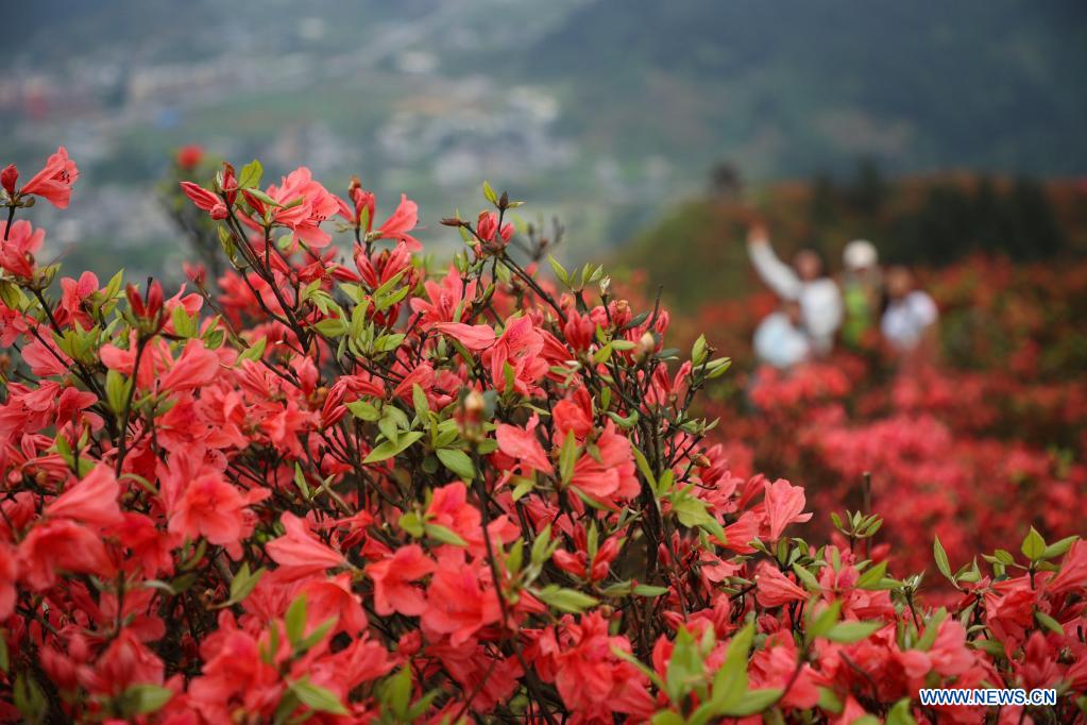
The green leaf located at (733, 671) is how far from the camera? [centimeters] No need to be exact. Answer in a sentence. From the viewpoint of this photo, the green leaf located at (733, 671) is 38 cm away.
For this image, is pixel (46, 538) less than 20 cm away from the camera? no
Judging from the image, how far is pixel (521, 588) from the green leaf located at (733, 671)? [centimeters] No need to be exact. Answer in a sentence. Going straight from pixel (521, 588) to the green leaf located at (733, 671) covers 10 cm.
